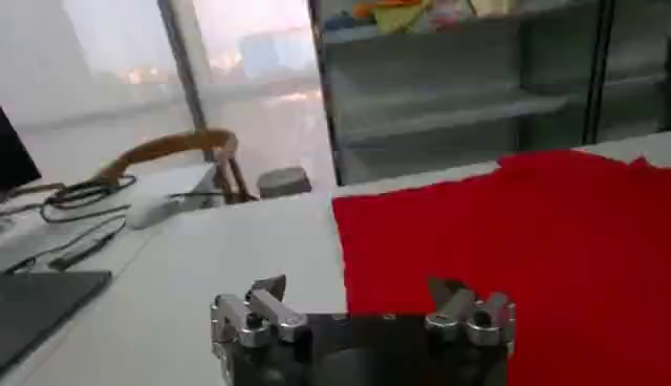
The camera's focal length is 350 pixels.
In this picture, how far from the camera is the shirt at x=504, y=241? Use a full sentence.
From the viewpoint of this photo, the shirt at x=504, y=241 is 42.5 centimetres away.

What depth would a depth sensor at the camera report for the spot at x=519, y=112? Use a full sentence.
The depth of the spot at x=519, y=112 is 134.0 centimetres.

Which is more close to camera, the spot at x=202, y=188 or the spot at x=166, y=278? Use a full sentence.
In the comparison between the spot at x=202, y=188 and the spot at x=166, y=278, the closer to the camera is the spot at x=166, y=278.

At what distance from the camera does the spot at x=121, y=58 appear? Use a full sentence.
The z-distance from the camera to the spot at x=121, y=58 is 175.9 centimetres.

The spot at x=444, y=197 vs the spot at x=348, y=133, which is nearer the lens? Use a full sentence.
Between the spot at x=444, y=197 and the spot at x=348, y=133, the lens is nearest to the spot at x=444, y=197.

